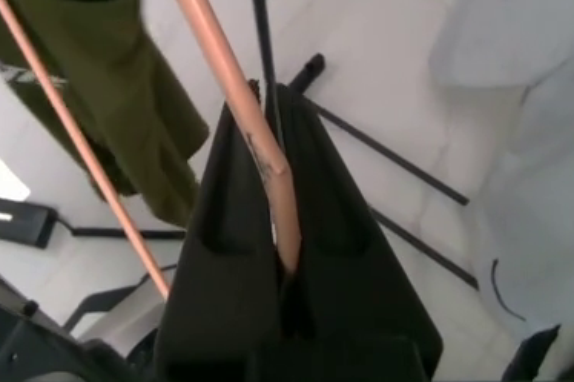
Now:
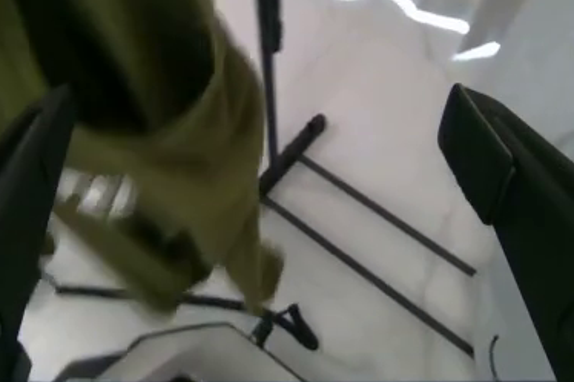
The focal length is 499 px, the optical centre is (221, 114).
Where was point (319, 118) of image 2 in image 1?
[318, 58]
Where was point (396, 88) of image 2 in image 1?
[396, 23]
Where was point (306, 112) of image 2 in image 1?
[304, 53]
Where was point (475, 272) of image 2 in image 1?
[468, 201]
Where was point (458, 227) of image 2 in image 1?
[452, 160]
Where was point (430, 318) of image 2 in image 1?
[424, 245]
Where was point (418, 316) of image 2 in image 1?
[412, 243]
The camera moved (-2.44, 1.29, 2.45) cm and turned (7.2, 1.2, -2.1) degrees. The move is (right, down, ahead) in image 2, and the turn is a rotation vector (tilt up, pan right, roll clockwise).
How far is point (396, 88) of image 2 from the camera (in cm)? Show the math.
Match in image 1: (396, 23)
Lens distortion: small
Without the rotation = (396, 23) rotated by (-7.2, -1.2, 2.1) degrees = (384, 93)
Shift in x = 384 - 396 = -12 px
Pixels from centre = 384 - 221 = 163 px
Depth = (focal length · move right - pixels from centre · move ahead) / shift = (499 · (-2.44) - 163 · 2.45) / (-12) = (-1217.56 - 399.35) / (-12) = -1616.91 / (-12) = 134.7 cm
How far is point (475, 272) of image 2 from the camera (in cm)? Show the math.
Match in image 1: (468, 201)
Lens distortion: small
Without the rotation = (468, 201) rotated by (-7.2, -1.2, 2.1) degrees = (458, 275)
Shift in x = 458 - 475 = -17 px
Pixels from centre = 458 - 221 = 237 px
Depth = (focal length · move right - pixels from centre · move ahead) / shift = (499 · (-2.44) - 237 · 2.45) / (-17) = (-1217.56 - 580.65) / (-17) = -1798.21 / (-17) = 105.8 cm
